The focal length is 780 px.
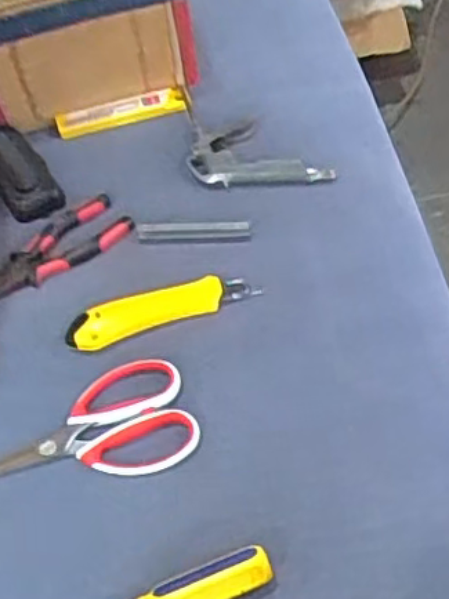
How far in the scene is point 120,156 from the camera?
0.803 metres

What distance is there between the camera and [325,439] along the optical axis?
24.26 inches

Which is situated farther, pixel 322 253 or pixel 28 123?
pixel 28 123

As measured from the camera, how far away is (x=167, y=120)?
843mm

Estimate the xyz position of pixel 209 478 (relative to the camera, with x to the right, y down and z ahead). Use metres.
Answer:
(-0.012, 0.138, 0.596)

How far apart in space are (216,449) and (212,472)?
21mm

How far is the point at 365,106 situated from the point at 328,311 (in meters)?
0.251

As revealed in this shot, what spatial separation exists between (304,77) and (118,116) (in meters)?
0.203

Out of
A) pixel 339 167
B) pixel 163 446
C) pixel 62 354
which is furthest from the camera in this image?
pixel 339 167

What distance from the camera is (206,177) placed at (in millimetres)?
787

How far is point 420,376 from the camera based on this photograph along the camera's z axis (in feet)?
2.125

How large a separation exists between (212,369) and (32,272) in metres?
0.191

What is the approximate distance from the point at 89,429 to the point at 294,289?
0.728 ft

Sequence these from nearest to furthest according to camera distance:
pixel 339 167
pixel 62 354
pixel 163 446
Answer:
pixel 163 446, pixel 62 354, pixel 339 167

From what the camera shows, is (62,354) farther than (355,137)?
No

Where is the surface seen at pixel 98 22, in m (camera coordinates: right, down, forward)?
(-0.109, -0.243, 0.780)

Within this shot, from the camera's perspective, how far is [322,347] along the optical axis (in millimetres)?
680

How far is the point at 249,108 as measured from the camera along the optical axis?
83.6 centimetres

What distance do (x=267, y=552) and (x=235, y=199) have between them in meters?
0.352

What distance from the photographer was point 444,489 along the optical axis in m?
0.580

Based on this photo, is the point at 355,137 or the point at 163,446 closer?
the point at 163,446

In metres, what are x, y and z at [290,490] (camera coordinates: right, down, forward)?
(0.051, 0.148, 0.588)

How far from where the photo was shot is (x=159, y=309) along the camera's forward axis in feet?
2.284
